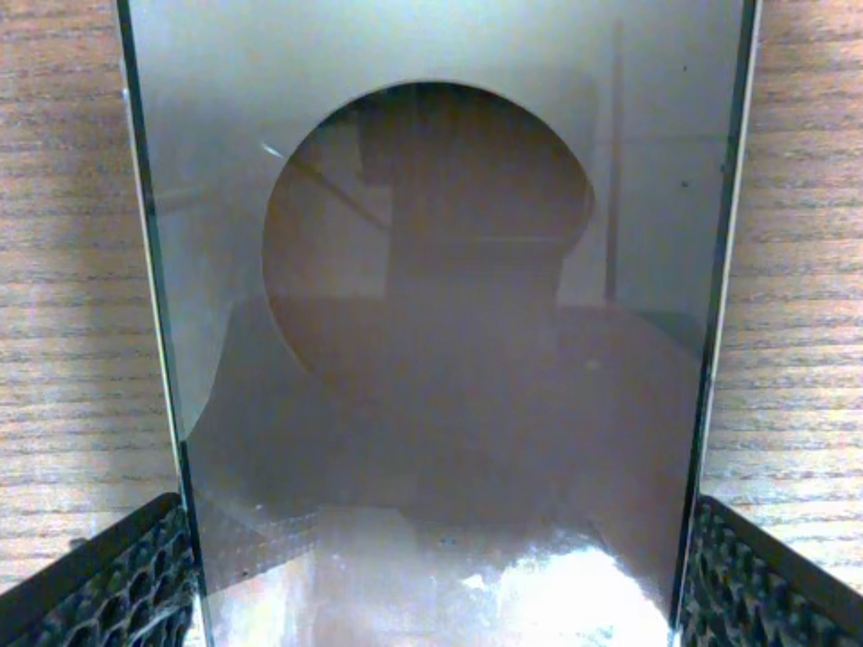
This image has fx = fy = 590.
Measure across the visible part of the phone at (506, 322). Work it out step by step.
Physical size ≈ 8.5 cm
Opposite edges: (159, 322), (718, 322)
Size in the image = 718 − 159 = 559 px
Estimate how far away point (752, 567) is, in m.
0.077
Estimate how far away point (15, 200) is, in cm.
8.4
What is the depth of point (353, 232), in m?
0.082
